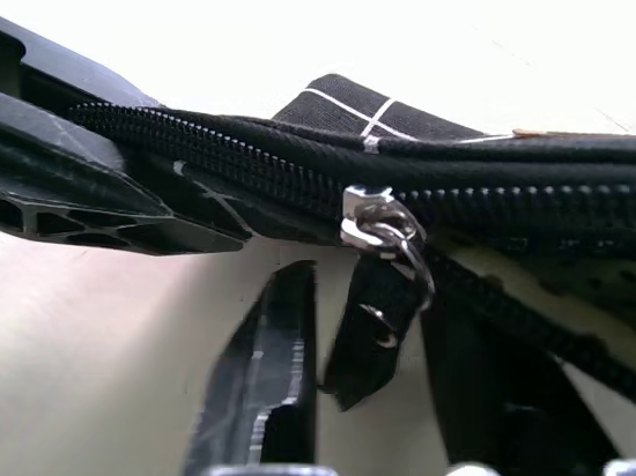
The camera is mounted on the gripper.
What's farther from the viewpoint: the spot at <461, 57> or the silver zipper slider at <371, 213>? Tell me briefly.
The spot at <461, 57>, by depth.
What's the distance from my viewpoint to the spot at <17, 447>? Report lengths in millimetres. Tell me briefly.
Estimated at 106 mm.
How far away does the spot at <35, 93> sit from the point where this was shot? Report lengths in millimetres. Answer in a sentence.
It's about 88 mm away.
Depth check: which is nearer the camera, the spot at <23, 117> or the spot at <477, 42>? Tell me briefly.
The spot at <23, 117>, it seems.
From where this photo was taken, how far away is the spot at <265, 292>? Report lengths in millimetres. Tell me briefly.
82 mm.
